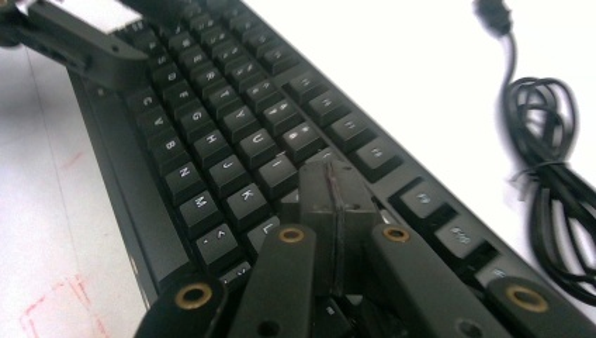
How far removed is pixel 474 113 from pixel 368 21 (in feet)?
0.338

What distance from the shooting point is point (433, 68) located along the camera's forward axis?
19.4cm

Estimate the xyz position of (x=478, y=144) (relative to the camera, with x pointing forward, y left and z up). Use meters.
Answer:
(0.163, -0.097, 0.013)

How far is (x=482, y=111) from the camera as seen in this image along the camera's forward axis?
0.570 ft

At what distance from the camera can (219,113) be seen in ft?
0.529

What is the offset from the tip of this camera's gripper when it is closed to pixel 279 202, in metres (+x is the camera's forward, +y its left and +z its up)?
(0.020, 0.017, -0.008)

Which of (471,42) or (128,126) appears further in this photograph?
(471,42)

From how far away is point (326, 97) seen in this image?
157 mm

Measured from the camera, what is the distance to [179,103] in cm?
16.6

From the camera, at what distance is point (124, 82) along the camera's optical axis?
0.411 feet

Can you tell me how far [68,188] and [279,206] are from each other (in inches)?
4.89

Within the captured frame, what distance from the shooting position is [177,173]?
14.2cm

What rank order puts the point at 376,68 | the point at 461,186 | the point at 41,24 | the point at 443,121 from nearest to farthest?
1. the point at 41,24
2. the point at 461,186
3. the point at 443,121
4. the point at 376,68

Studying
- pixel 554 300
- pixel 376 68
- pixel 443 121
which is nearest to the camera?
pixel 554 300

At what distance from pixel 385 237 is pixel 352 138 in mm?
78

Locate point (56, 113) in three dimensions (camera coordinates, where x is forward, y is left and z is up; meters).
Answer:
(0.199, 0.158, 0.036)

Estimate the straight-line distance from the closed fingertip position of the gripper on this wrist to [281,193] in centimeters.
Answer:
2.7

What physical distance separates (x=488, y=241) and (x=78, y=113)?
23.9 cm

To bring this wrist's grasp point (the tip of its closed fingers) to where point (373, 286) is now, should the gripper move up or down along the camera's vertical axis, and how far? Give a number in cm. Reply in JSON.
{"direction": "down", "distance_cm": 2.2}

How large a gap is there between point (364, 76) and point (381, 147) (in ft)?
0.245

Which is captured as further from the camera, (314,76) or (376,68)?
(376,68)

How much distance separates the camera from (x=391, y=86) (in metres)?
0.189

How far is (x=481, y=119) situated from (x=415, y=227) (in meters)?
0.092

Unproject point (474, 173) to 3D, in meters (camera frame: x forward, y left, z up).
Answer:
(0.154, -0.089, -0.003)

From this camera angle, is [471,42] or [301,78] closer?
[301,78]

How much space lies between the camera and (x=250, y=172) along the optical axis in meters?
0.144

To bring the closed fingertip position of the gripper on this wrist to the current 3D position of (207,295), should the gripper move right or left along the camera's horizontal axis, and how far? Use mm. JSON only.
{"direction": "left", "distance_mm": 26}
